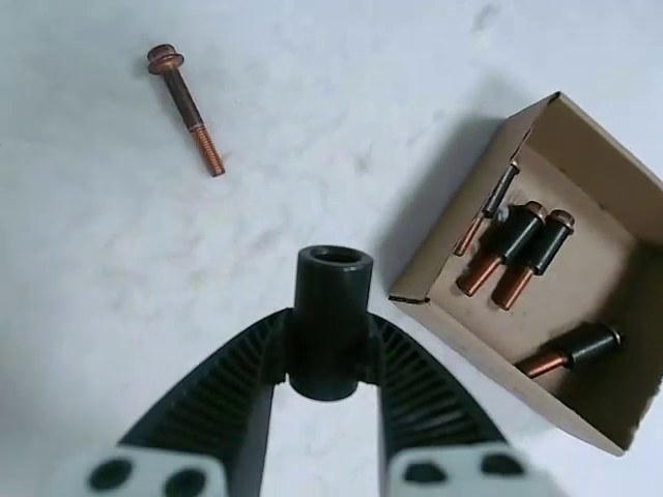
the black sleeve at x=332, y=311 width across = 2 cm.
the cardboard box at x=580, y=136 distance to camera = 28 cm.
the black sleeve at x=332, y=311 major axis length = 4 cm.
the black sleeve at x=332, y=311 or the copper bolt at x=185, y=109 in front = The black sleeve.
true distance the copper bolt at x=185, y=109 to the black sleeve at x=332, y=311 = 18 cm.
